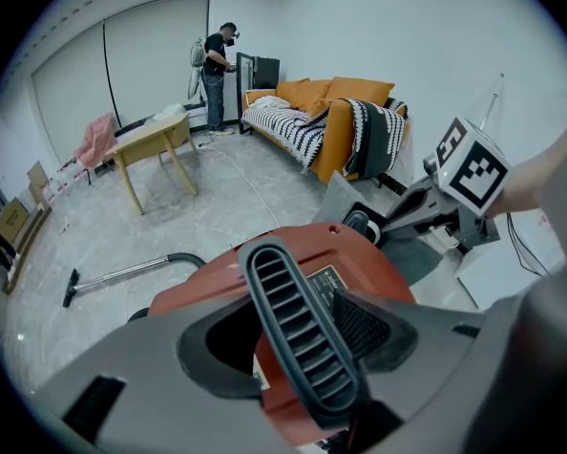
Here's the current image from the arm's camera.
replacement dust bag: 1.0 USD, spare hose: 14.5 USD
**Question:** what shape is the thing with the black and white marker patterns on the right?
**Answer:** It's shaped like a cube.

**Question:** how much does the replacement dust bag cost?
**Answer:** The replacement dust bag costs 1.0 USD.

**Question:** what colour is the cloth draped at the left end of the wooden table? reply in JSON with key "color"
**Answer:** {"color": "pink"}

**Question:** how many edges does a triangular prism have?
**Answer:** A triangular prism has 9 edges.

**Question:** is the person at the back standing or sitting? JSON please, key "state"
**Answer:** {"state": "standing"}

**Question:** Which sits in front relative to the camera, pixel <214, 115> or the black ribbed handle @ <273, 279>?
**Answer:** black ribbed handle @ <273, 279>

